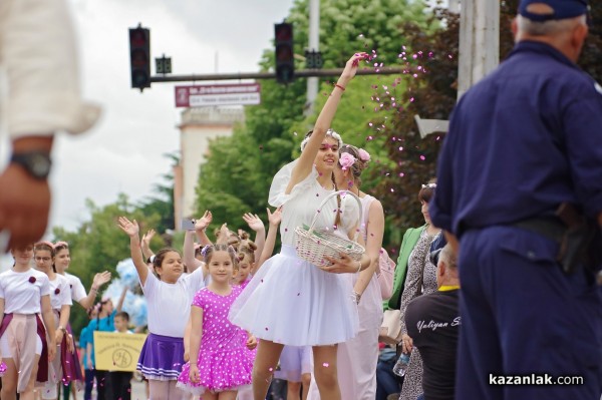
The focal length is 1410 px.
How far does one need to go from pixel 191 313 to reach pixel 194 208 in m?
65.1

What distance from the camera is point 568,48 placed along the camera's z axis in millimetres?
5137

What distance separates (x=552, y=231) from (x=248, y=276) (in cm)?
894

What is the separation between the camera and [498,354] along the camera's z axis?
16.7 feet

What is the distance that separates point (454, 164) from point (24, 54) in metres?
2.14

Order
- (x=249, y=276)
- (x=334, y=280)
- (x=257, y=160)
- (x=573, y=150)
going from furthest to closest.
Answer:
(x=257, y=160)
(x=249, y=276)
(x=334, y=280)
(x=573, y=150)

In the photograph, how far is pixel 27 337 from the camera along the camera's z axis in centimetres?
1491

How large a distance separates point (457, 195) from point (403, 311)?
217 inches

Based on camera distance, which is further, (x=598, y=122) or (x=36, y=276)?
(x=36, y=276)

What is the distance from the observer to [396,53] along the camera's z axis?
5031 cm

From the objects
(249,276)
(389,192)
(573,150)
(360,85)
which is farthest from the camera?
(360,85)

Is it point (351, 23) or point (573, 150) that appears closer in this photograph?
point (573, 150)

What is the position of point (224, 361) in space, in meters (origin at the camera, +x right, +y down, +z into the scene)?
(-0.65, 1.37, 11.88)

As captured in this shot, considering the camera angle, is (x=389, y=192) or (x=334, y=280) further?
(x=389, y=192)

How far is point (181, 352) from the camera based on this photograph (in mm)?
13508

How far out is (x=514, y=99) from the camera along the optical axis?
4984mm

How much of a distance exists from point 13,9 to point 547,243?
2.12 m

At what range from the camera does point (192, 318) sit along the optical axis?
39.2ft

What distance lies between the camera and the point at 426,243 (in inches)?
412

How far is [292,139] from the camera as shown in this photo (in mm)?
47562

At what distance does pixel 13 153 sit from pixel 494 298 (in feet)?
6.92

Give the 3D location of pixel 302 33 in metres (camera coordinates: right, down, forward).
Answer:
(0.05, -6.06, 51.16)

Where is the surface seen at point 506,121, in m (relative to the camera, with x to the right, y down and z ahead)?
(0.73, -0.28, 4.97)
